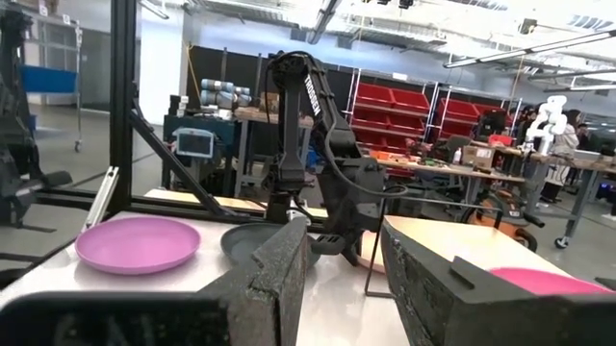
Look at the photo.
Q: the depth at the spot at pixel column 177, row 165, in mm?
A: Somewhere near 674 mm.
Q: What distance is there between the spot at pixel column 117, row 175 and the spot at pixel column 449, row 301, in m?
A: About 0.734 m.
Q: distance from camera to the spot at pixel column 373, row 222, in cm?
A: Somewhere near 52.2 cm.
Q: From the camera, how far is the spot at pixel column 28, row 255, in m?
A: 1.830 m or so.
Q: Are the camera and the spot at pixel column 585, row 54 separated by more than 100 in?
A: Yep
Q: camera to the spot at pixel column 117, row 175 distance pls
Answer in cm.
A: 65.3 cm, roughly.
